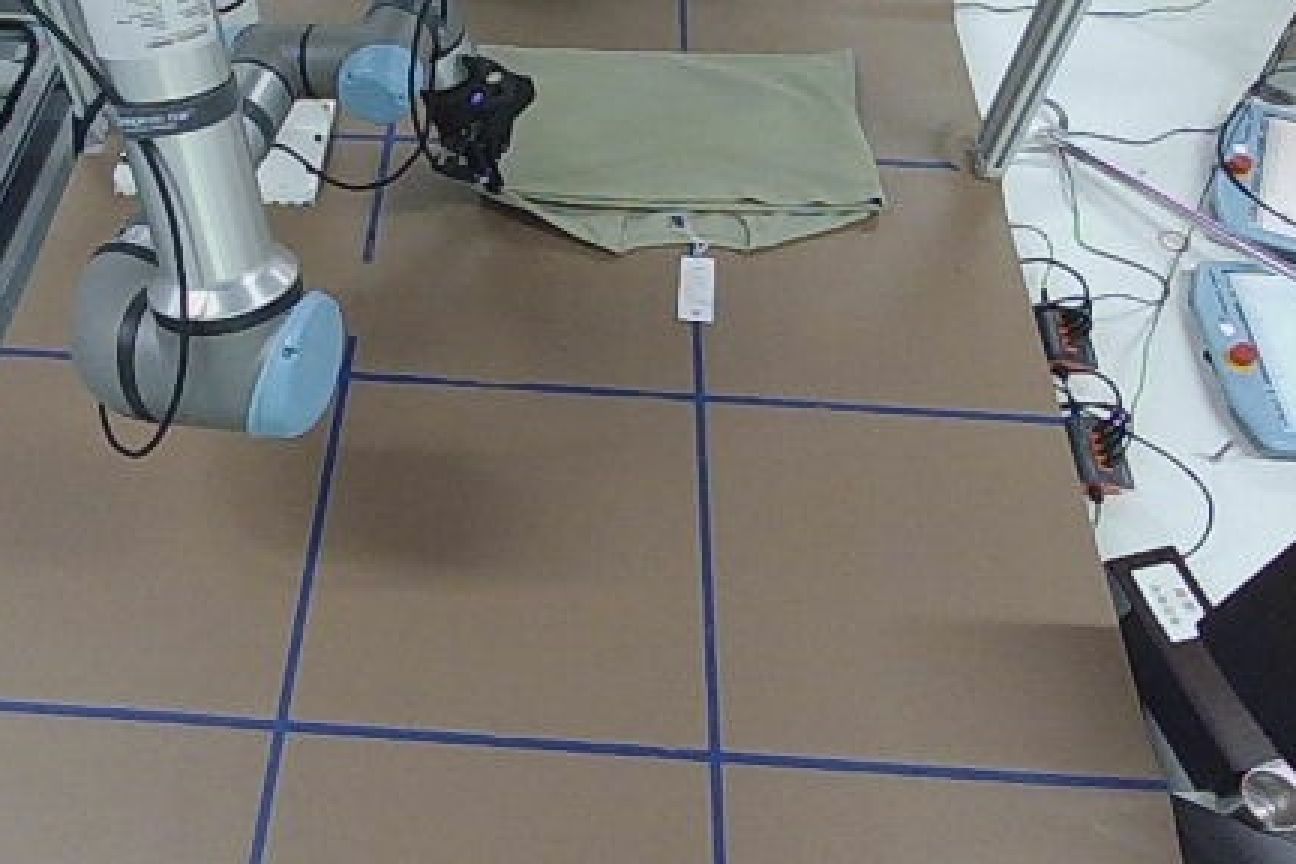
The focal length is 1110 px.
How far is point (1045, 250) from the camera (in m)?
1.483
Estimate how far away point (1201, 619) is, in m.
1.083
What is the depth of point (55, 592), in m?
1.096
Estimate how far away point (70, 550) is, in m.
1.122
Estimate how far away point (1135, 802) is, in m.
0.976
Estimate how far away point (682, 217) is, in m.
1.392
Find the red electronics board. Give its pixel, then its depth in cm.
(1063, 328), 137.6 cm
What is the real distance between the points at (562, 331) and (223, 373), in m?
0.539
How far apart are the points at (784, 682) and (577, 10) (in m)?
1.053
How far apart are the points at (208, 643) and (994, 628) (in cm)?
76.1
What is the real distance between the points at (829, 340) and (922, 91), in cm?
48.6
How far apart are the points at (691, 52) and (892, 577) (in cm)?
82.7
